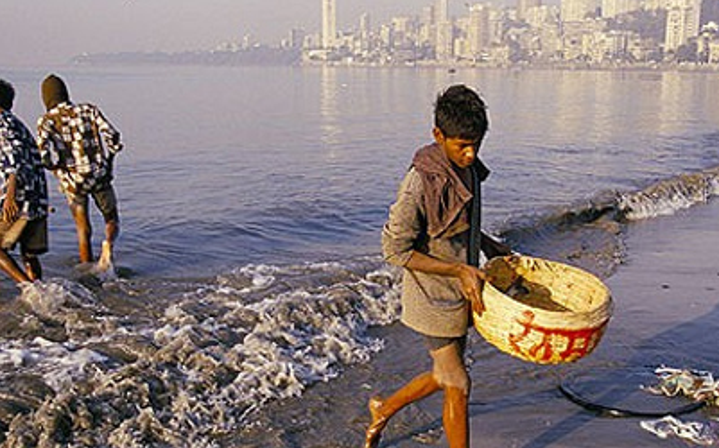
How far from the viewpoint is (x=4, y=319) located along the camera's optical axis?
695 centimetres

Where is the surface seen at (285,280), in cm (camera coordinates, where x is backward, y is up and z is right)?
(-883, -68, -88)

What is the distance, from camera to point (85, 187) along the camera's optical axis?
8.30m

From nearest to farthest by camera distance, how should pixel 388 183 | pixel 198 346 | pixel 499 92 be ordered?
pixel 198 346, pixel 388 183, pixel 499 92

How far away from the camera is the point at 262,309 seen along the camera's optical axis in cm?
722

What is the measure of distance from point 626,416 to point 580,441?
0.51 meters

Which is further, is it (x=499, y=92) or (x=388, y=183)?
(x=499, y=92)

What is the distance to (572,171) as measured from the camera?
18799 mm

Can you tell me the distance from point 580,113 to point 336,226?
96.3 feet

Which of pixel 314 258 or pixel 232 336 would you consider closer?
pixel 232 336

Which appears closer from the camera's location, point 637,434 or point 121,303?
point 637,434

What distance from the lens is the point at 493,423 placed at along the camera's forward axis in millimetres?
4764

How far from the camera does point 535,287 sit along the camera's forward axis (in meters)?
4.24

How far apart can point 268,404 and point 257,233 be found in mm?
6835

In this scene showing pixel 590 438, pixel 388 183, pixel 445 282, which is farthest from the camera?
pixel 388 183

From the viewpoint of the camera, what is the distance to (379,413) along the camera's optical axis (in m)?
4.27

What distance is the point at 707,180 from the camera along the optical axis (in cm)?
1626

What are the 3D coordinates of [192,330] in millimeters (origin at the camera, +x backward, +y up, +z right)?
(-6409, -930, -1449)

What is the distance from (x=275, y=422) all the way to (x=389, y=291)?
3230 millimetres

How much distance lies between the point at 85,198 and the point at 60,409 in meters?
4.27

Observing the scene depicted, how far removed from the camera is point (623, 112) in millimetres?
40034

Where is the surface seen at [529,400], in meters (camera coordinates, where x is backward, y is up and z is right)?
(-5.14, -1.24, 1.19)

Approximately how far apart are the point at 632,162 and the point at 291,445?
18.2 metres
